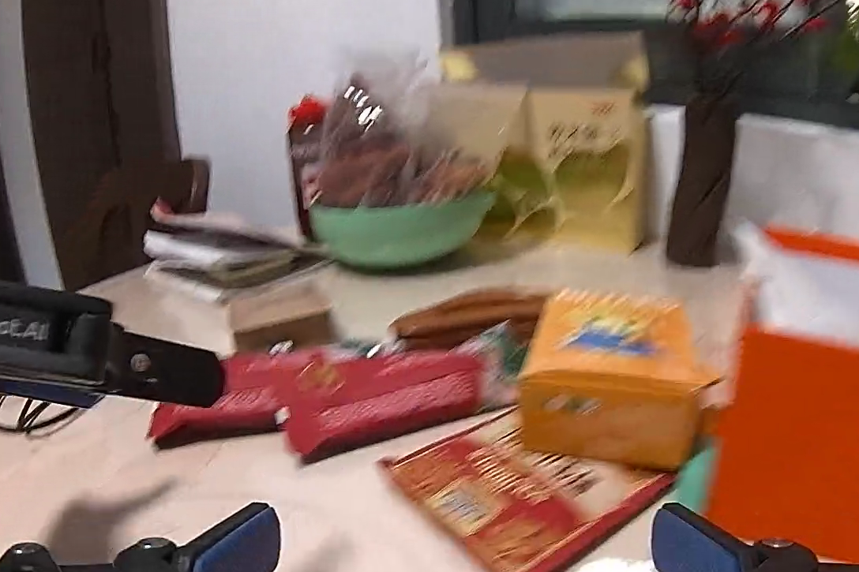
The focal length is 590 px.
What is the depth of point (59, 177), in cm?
146.0
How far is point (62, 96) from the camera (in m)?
1.374
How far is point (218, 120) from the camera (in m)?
0.908
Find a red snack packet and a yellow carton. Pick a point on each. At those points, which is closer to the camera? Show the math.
Red snack packet: at (342, 405), depth ≈ 30.8 cm
Yellow carton: at (613, 379), depth ≈ 24.4 cm
Compare the depths: 24.4 < 30.8
Answer: yellow carton
